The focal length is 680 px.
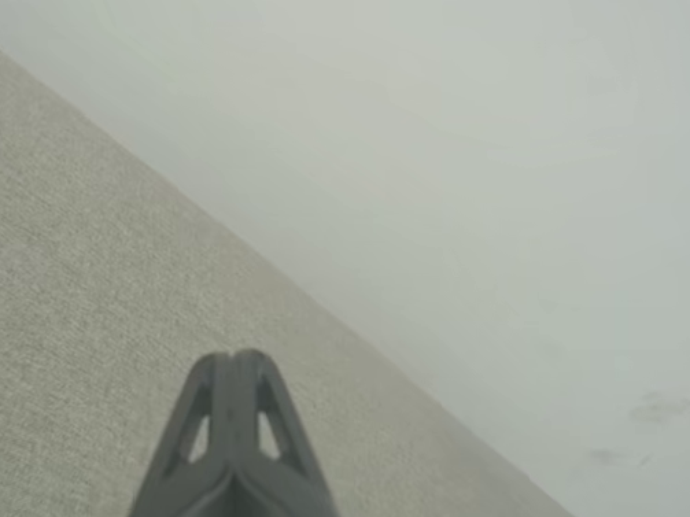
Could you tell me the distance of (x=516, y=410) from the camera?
872 millimetres

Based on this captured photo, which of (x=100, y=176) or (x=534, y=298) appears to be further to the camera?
(x=534, y=298)

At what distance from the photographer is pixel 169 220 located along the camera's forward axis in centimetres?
39.8

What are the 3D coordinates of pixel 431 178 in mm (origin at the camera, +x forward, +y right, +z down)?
(681, 82, -78)

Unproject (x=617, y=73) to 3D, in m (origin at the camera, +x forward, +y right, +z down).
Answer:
(0.649, 0.242, -0.165)

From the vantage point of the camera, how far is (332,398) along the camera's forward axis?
402mm

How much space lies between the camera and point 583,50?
0.63 m

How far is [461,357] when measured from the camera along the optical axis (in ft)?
2.66

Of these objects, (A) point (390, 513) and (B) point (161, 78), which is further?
(B) point (161, 78)

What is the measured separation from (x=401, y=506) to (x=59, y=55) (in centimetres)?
46.9

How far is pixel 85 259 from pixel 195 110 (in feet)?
1.14

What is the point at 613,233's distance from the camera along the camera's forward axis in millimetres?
742

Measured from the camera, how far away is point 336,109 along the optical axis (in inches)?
24.91

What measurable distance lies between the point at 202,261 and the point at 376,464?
15.7cm

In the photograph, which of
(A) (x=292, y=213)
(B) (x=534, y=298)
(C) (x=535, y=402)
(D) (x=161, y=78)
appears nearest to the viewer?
(D) (x=161, y=78)

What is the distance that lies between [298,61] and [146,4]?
0.448 ft

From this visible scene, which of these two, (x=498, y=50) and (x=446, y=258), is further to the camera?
(x=446, y=258)

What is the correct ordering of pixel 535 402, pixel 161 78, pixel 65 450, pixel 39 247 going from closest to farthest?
pixel 65 450 < pixel 39 247 < pixel 161 78 < pixel 535 402

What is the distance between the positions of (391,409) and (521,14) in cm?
36.1

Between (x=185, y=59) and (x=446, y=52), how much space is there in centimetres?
22.7

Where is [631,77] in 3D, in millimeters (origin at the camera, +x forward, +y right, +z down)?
(652, 255, -162)

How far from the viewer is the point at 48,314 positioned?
25.3 cm

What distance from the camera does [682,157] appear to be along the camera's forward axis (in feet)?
2.30
